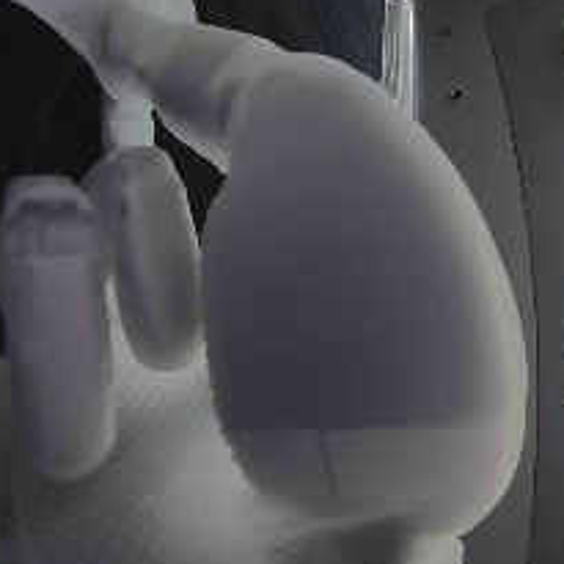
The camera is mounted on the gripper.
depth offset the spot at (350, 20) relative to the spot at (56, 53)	129 cm.
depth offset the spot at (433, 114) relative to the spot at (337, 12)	44 cm.
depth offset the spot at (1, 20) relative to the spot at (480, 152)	-141 cm.
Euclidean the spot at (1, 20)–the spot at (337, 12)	156 cm.
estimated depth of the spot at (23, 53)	40 cm.
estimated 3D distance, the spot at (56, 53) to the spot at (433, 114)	205 cm.
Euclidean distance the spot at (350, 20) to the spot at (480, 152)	88 cm.
